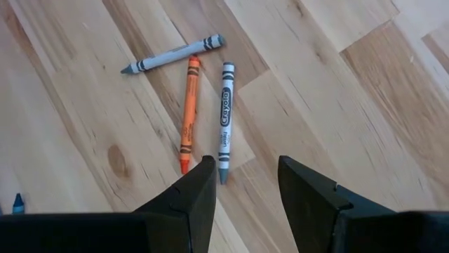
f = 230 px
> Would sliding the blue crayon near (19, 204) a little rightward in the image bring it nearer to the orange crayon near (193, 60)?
yes
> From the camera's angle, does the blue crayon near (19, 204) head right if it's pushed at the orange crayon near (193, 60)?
yes
